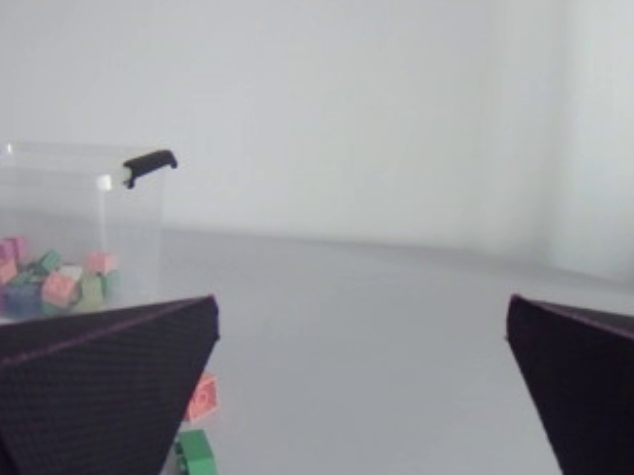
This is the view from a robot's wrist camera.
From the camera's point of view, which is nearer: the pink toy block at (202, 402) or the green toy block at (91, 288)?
the pink toy block
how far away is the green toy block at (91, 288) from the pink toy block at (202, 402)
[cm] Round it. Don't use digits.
seventeen centimetres
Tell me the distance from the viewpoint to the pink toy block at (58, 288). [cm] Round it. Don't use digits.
thirty-nine centimetres
